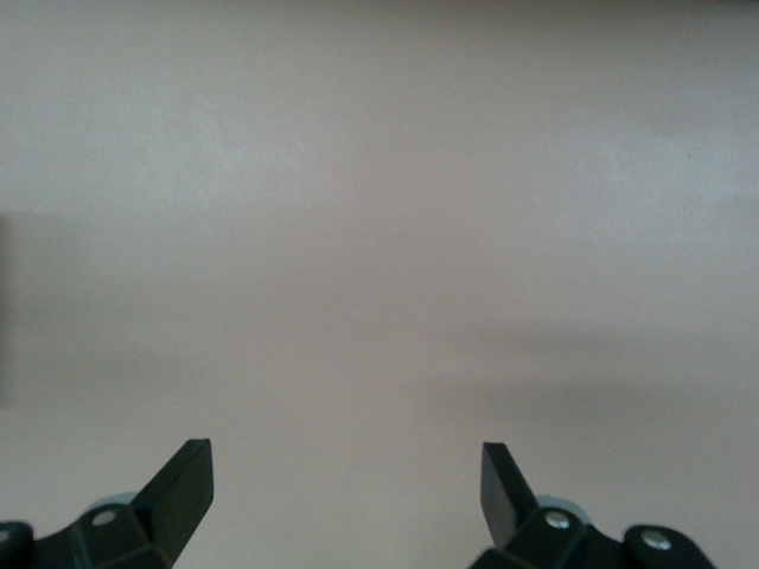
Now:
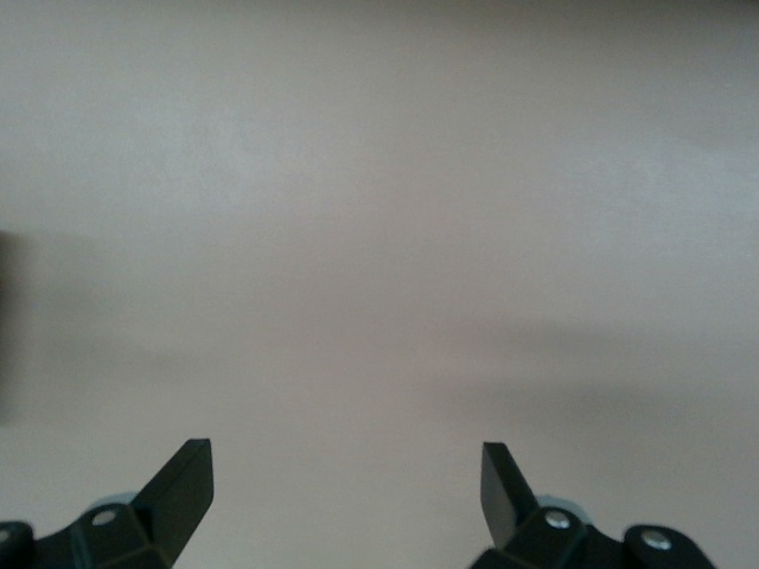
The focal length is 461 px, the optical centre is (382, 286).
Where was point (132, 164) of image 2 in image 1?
[114, 157]
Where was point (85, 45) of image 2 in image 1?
[65, 41]
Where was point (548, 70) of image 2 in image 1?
[515, 62]
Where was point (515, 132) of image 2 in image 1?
[485, 121]
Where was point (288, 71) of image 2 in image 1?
[265, 65]
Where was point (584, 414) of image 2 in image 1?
[557, 392]
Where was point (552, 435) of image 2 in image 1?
[527, 413]
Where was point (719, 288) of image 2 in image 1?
[681, 269]
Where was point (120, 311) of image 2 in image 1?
[105, 301]
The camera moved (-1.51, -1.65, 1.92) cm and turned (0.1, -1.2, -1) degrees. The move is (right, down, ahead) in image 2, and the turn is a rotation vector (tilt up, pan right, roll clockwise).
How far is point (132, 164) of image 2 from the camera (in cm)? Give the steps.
Same point in image 1: (114, 157)
Lens distortion: small
Without the rotation = (114, 157) rotated by (-0.1, 1.2, 1) degrees = (129, 155)
Parallax in y = 155 - 164 = -9 px, too small to triangulate
Estimated depth ≈ 53.4 cm
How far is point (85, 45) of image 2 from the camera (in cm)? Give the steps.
Same point in image 1: (65, 41)
Lens distortion: small
Without the rotation = (65, 41) rotated by (-0.1, 1.2, 1) degrees = (84, 40)
Parallax in y = 40 - 45 = -5 px, too small to triangulate
Estimated depth ≈ 51.8 cm
